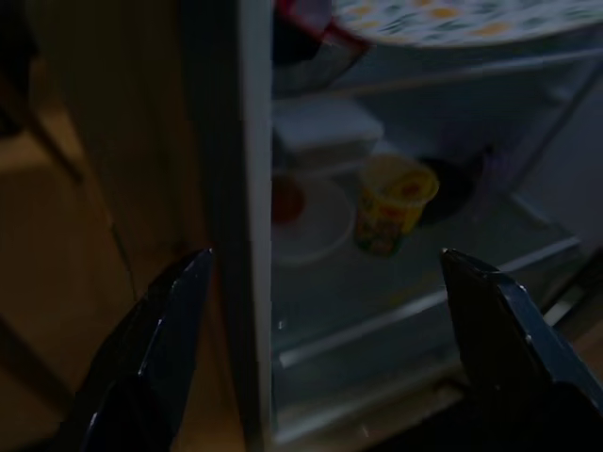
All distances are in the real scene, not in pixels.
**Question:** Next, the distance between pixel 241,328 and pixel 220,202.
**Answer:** 11.9 centimeters.

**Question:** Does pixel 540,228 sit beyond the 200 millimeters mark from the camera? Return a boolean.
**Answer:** True

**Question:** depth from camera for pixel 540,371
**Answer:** 6.5 centimeters.

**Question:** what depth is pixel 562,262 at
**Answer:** 52.9 centimeters.

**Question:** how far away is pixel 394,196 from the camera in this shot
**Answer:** 45.8 centimeters.

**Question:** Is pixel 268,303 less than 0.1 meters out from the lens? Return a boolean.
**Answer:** False

